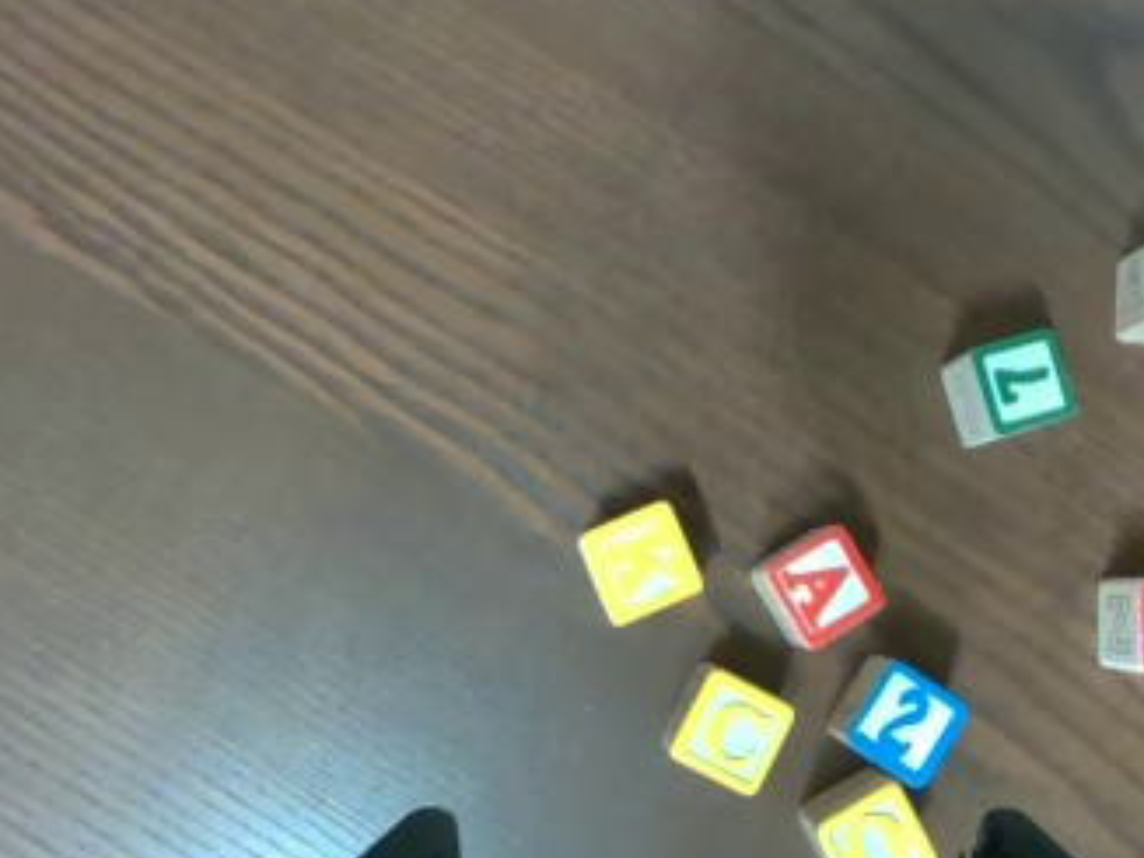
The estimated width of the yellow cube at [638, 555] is 30 millimeters.
